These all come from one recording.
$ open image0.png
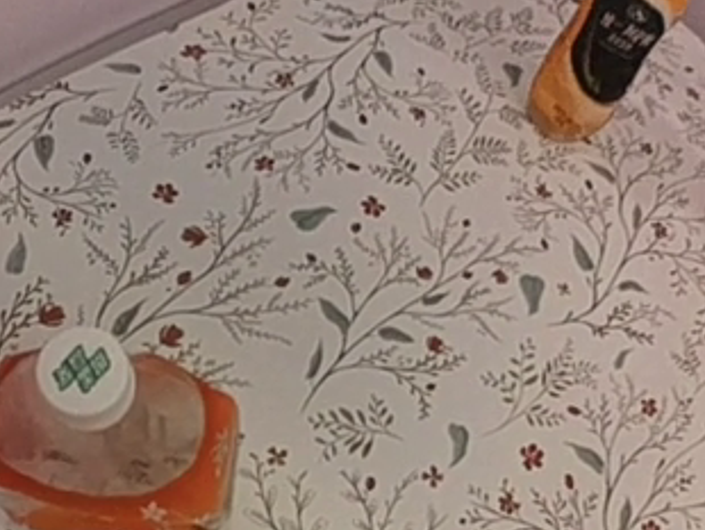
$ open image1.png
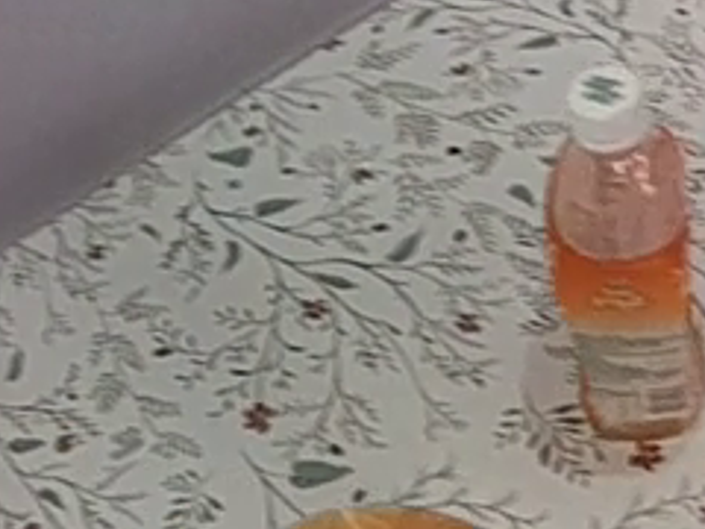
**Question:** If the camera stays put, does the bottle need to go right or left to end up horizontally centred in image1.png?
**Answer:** left

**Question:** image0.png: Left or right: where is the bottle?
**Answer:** left

